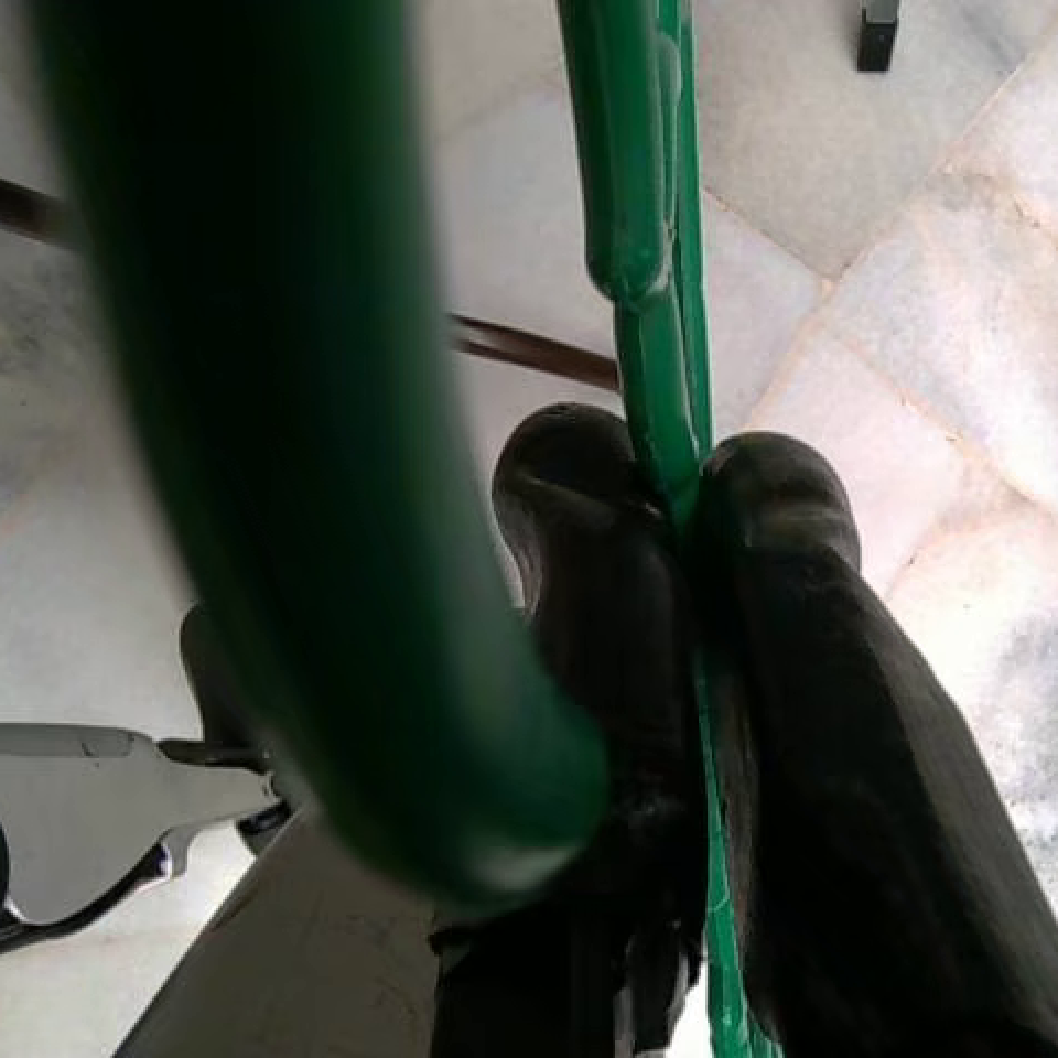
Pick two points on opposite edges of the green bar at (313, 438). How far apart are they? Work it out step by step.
Actual size: about 2.0 cm
Edge pixels: (157, 481), (453, 401)
Apparent size = sqrt((453 - 157)^2 + (481 - 401)^2) = 307 px
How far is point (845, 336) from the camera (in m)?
0.63
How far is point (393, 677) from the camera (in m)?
0.06
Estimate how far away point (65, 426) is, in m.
0.64
